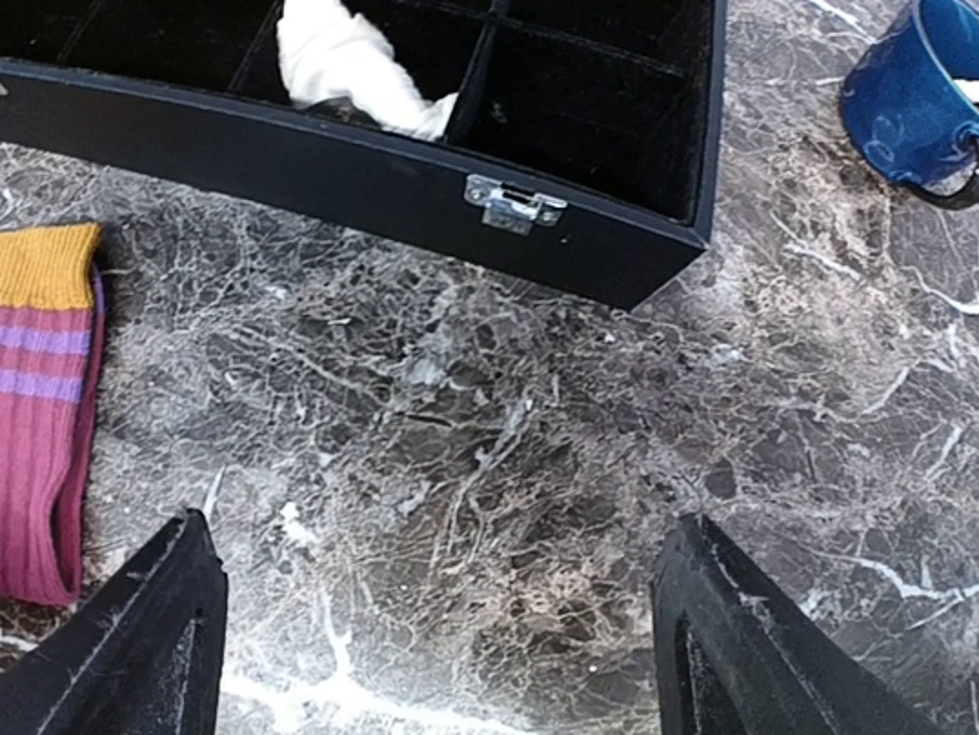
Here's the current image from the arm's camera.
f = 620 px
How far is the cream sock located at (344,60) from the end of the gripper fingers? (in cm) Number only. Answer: 20.6
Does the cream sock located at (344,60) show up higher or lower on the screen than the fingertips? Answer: higher
